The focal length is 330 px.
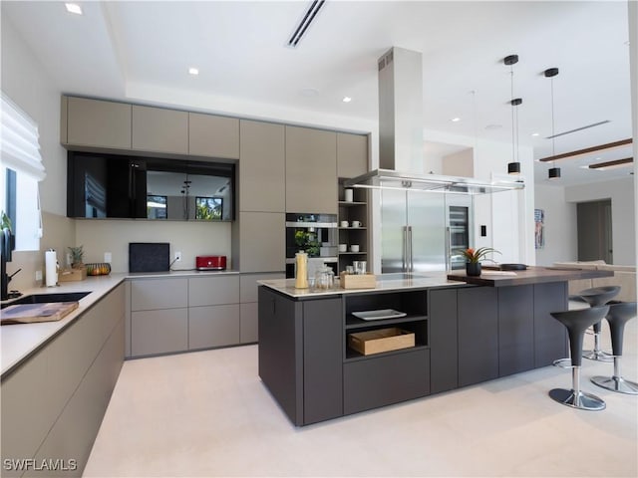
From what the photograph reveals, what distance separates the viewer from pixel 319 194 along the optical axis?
172 inches

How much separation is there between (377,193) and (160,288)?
2995 mm

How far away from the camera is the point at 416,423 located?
88.9 inches

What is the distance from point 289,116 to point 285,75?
2.58 feet

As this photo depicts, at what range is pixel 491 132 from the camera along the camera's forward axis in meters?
5.36

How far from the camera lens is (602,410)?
2.43 m

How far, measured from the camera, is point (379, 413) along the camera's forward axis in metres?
2.38

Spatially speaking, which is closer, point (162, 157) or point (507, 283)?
point (507, 283)

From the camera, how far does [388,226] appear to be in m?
4.73

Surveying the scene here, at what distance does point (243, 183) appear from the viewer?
3.97 metres

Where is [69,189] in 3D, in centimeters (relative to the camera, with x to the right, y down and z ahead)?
(-261, -52, 344)

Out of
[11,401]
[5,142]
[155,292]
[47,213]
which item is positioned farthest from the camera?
[155,292]

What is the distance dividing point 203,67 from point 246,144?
0.98 meters

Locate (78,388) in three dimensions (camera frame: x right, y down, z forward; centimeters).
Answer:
(-124, 77, 169)

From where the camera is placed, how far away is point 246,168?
13.1 ft

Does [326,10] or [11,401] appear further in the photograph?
[326,10]

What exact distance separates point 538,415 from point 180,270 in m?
3.87

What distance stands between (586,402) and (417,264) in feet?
8.64

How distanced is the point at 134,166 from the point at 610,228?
11.8 m

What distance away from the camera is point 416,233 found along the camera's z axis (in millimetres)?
4949

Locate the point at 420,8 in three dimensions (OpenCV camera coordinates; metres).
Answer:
(0.76, -1.73, 2.46)

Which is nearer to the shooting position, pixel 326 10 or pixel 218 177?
pixel 326 10

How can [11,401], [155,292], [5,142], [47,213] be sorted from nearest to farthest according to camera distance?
[11,401], [5,142], [47,213], [155,292]
